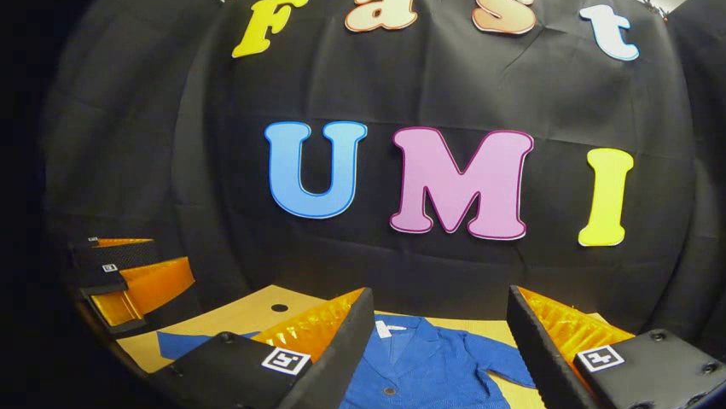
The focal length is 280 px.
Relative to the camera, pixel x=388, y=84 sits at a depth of 72.3 cm.
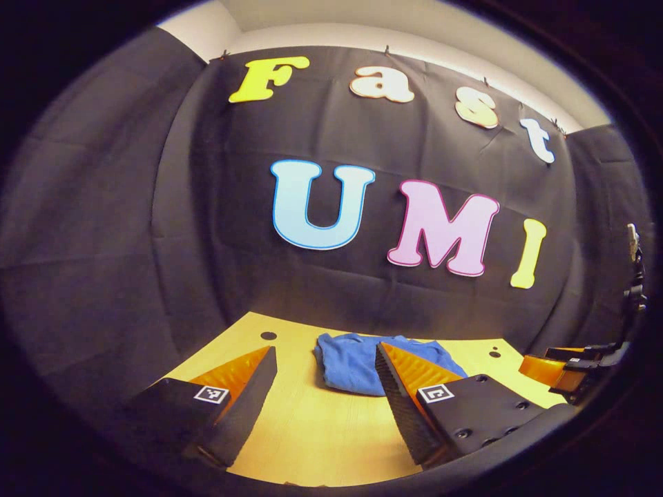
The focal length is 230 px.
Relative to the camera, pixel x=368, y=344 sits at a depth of 65.9 cm.
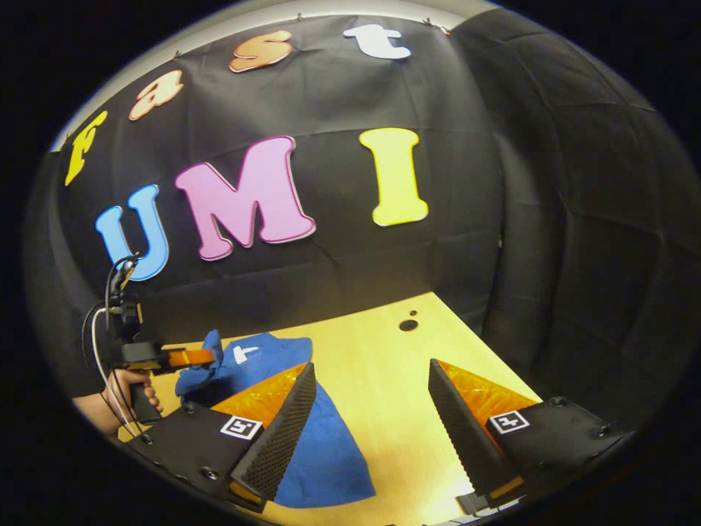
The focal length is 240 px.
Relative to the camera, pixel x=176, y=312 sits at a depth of 66.0 cm.
